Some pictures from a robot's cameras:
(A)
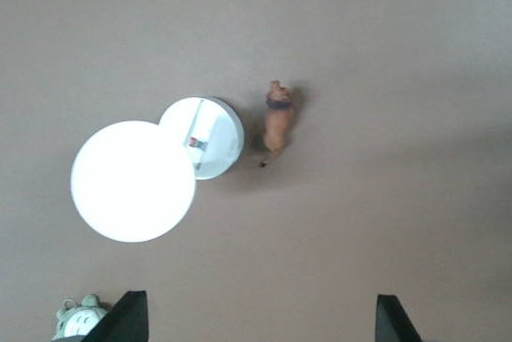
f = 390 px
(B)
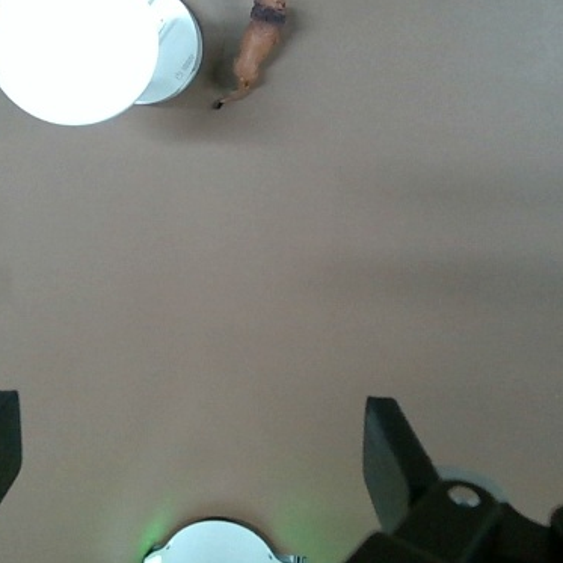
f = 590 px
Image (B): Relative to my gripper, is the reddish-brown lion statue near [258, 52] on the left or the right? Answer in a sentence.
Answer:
The side of the gripper that the reddish-brown lion statue near [258, 52] is on is the right.
